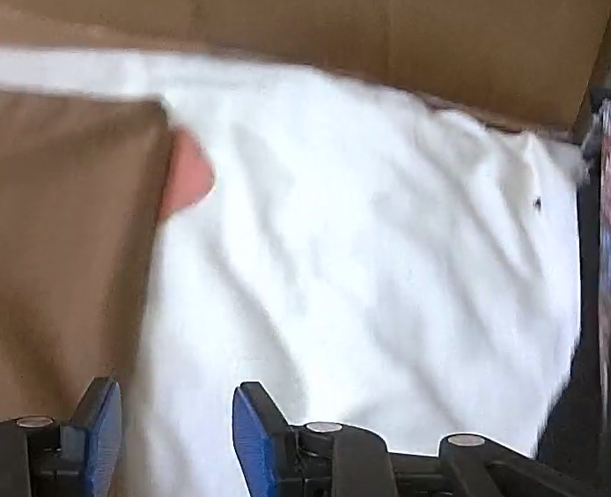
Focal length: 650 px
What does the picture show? A black and blue gripper is above a white cloth, with a smooth brown item at the left covering part of something pinkish-red.
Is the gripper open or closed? The gripper is open, with a gap between its two jaws.
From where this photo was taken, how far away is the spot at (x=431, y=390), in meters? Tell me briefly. The spot at (x=431, y=390) sits 0.248 m from the camera.
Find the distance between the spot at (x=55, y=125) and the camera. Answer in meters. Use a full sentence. Seen from the camera, the spot at (x=55, y=125) lies at a depth of 0.329 m.
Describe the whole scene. A wrinkled white cloth fills most of the view, with a brown surface behind it and a dark area at the right. A smooth brown item lies over the cloth on the left, and a rounded pinkish-red shape sticks out from its edge. The black jaws of a gripper, with blue inner pads, reach in from the bottom.
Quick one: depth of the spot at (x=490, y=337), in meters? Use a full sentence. The estimated depth of the spot at (x=490, y=337) from the camera is 0.259 m.
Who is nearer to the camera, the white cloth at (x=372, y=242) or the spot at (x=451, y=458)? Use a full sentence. The nearer to the camera, of the white cloth at (x=372, y=242) and the spot at (x=451, y=458), is the spot at (x=451, y=458).
